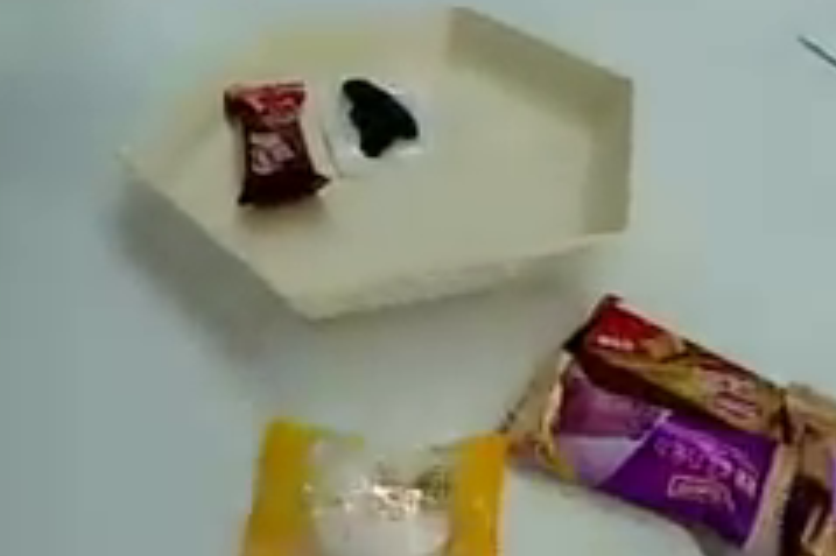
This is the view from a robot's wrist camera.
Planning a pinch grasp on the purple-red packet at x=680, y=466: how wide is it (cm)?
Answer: 2.9
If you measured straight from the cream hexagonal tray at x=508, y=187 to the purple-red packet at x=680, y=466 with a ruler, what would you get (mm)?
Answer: 145
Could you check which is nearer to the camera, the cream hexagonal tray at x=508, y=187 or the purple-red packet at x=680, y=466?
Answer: purple-red packet
